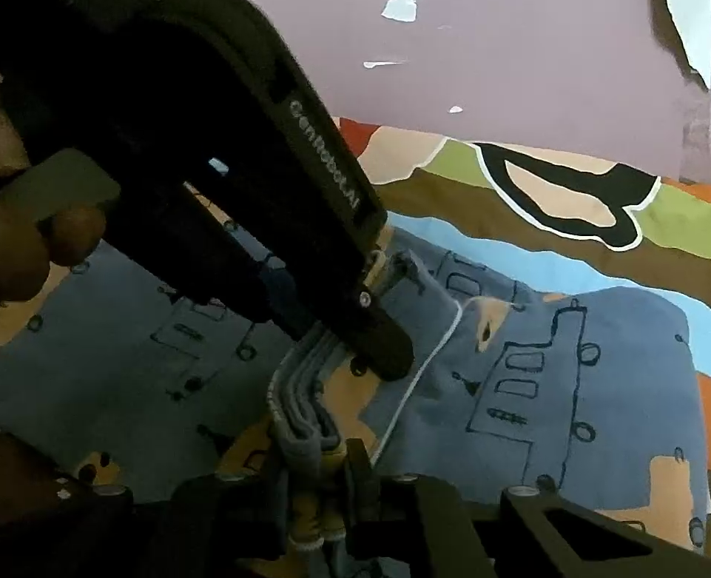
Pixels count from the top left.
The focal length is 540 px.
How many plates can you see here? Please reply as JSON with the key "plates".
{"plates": 0}
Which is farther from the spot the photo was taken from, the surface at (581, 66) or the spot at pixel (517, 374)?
the surface at (581, 66)
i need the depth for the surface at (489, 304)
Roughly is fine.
approx. 10 inches
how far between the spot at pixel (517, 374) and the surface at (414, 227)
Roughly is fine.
approx. 5 inches
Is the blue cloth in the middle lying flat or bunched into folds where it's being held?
It is bunched into folds where it's being held.
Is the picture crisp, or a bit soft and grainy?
A bit soft and grainy
